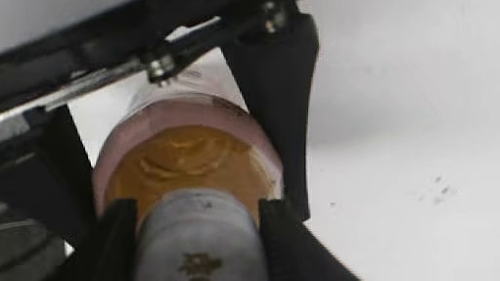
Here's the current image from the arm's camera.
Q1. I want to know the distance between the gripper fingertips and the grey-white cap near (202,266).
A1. around 2.2 centimetres

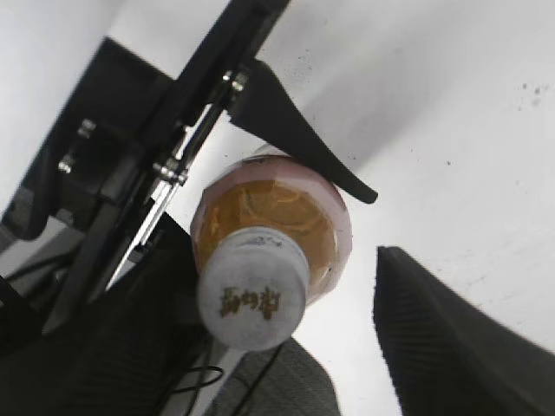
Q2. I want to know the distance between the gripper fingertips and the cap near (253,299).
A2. around 1.3 centimetres

